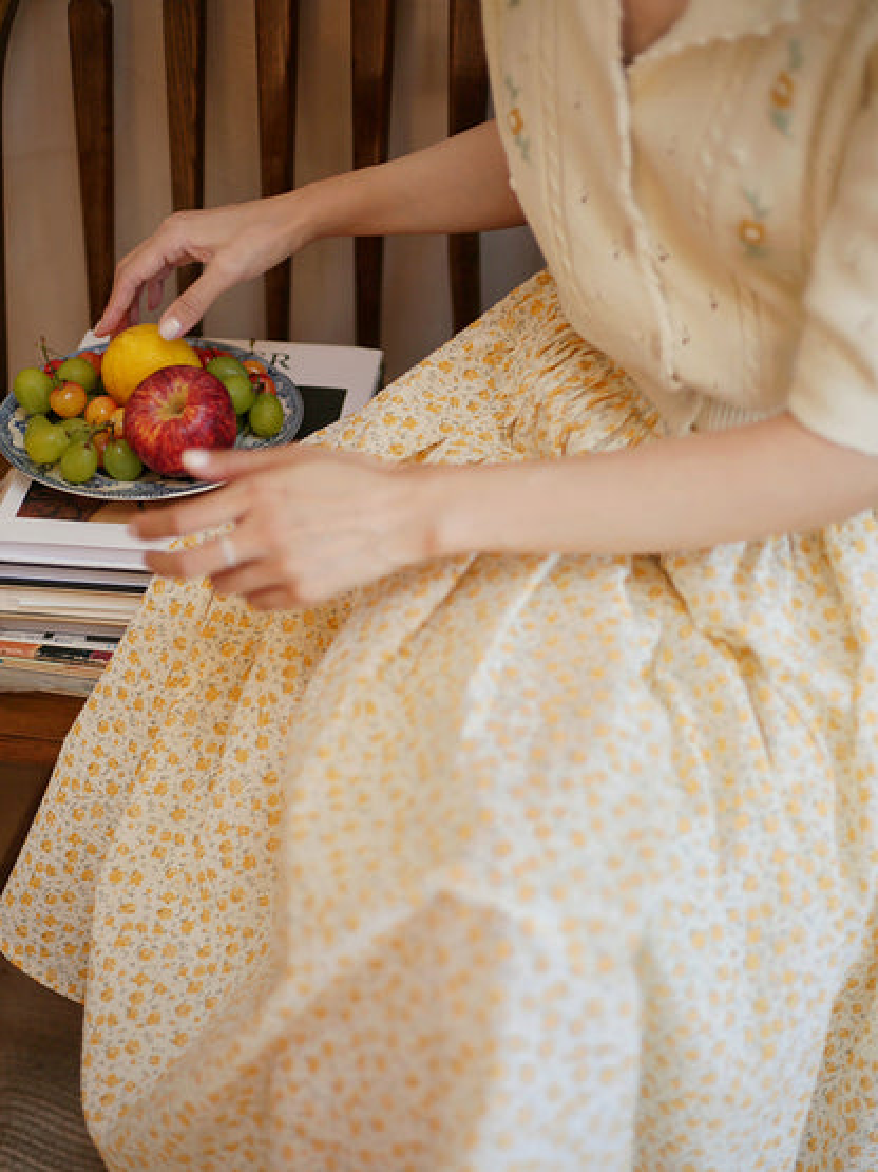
Q1. How far into the scene is the yellow lemon at pixel 140,357, counting from the camera? Roughly is fine.
A1. 1.3 m

